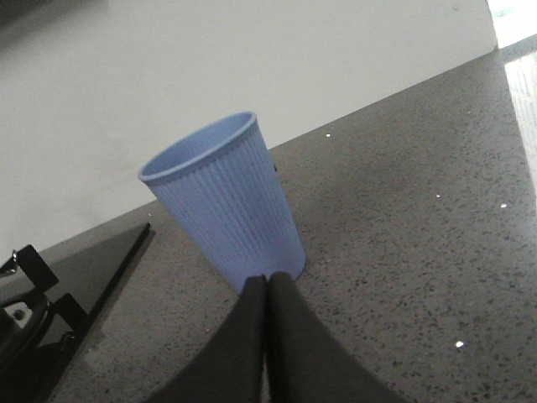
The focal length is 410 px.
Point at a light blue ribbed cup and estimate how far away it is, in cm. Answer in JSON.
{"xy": [215, 180], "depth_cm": 22.9}
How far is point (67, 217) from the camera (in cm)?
62.3
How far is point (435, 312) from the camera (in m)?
0.198
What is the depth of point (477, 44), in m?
0.493
